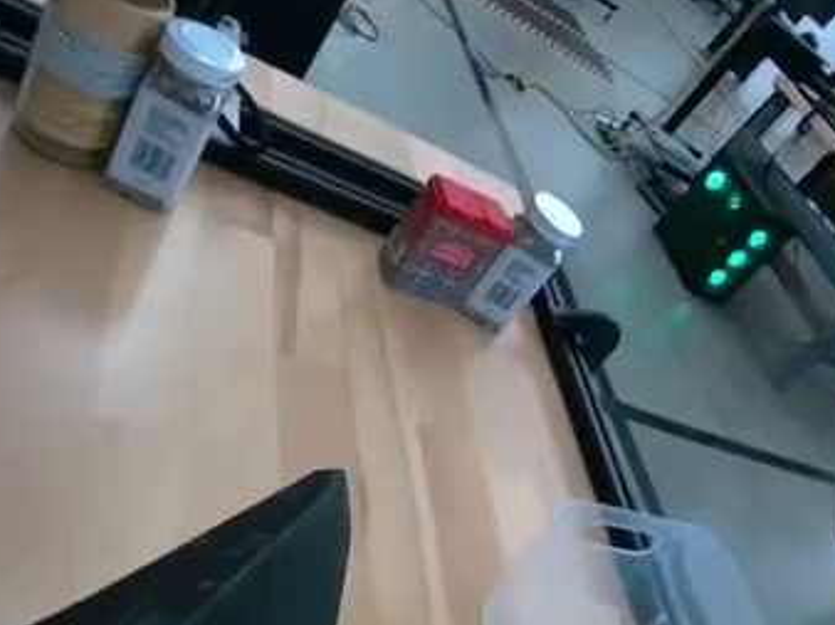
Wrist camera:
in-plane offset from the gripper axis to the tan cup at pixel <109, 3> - left: 21.8 cm, up: 9.4 cm
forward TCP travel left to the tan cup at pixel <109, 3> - 35.7 cm
